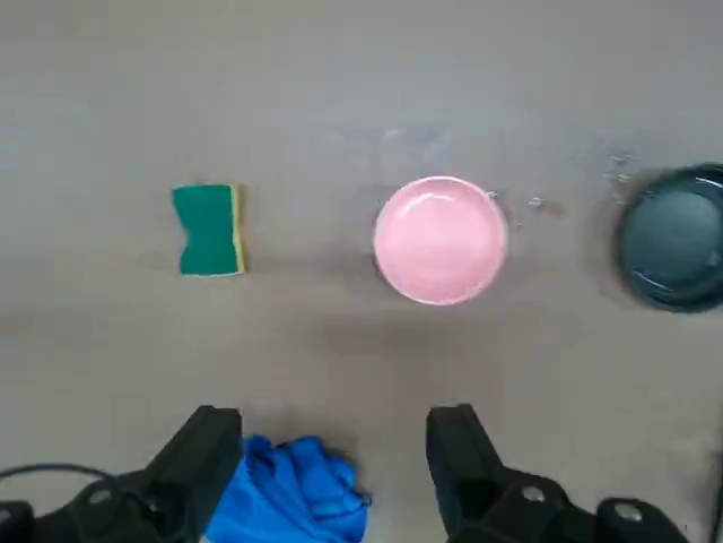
In this photo, does the sponge at pixel <209, 230> lie less than 30 centimetres from the point the shot was taken from? Reply YES or NO.
Answer: NO
In the actual world, the sponge at pixel <209, 230> is how far from the spot at <371, 249>? (in centimetres) Number only.
Answer: 18.5
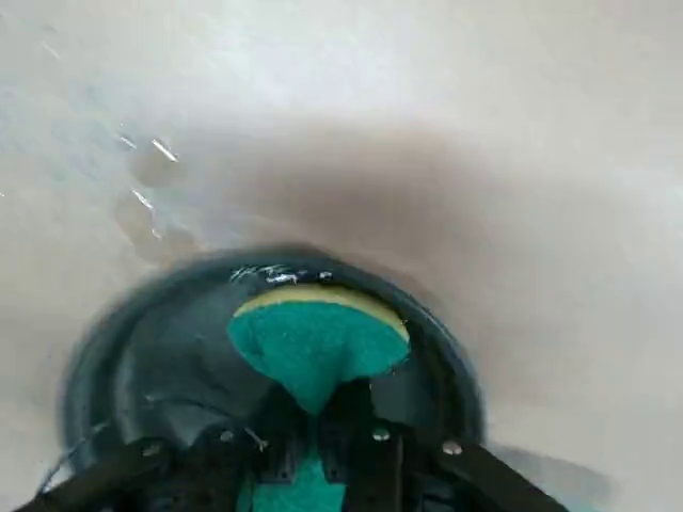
In this photo, does the sponge at pixel <317, 346> lie less than 6 centimetres from the point the shot was taken from? Reply YES or NO.
Answer: NO
In the actual world, the spot at <491, 25> is how far from the sponge at pixel <317, 346>? (in centimetres) Number only.
Answer: 12.1
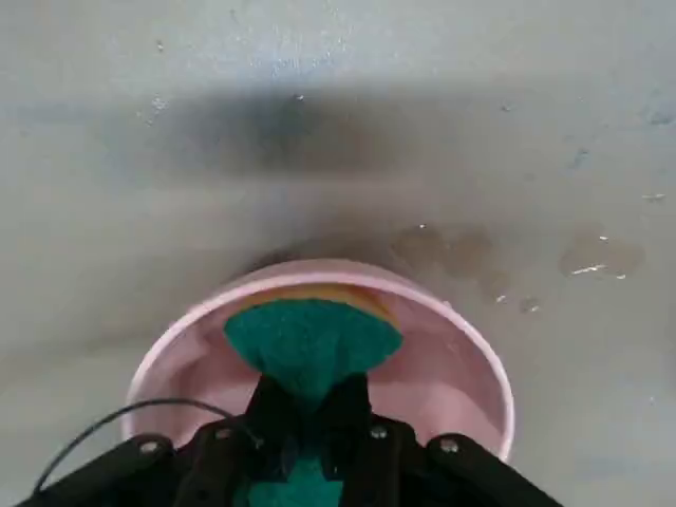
In this photo, does the sponge at pixel <311, 337> lie less than 7.3 centimetres from the point the shot was taken from? Reply YES or NO.
Answer: NO
In the actual world, the sponge at pixel <311, 337> is how far from the spot at <49, 437>? (in centimetres) Number only.
Answer: 17.0
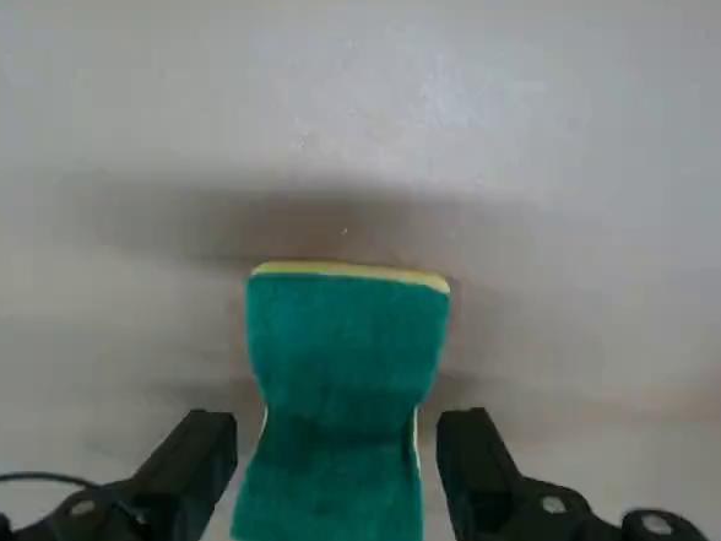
In this photo, does the spot at <705, 427> lie less than 30 centimetres from the point the shot was taken from? Reply YES or NO.
Answer: YES
In the actual world, the spot at <585, 98> is how far from the sponge at pixel <342, 387>? (in centimetres) Number only.
Answer: 13.5
